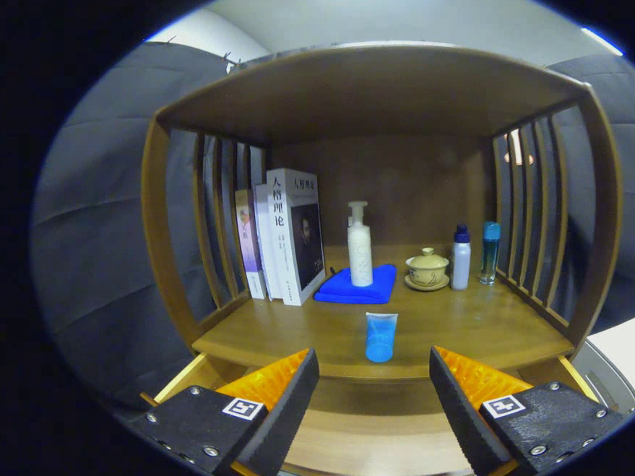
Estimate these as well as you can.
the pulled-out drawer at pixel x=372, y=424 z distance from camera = 0.212 metres
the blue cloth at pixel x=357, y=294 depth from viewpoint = 0.396 metres
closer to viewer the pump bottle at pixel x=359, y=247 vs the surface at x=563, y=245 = the surface at x=563, y=245
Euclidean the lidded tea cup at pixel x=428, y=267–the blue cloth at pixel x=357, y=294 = 0.137 metres
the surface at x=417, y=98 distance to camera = 0.261 metres
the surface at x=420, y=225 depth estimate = 0.498 metres
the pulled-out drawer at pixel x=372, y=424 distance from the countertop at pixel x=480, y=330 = 0.213 metres
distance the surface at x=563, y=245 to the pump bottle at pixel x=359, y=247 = 0.343 metres
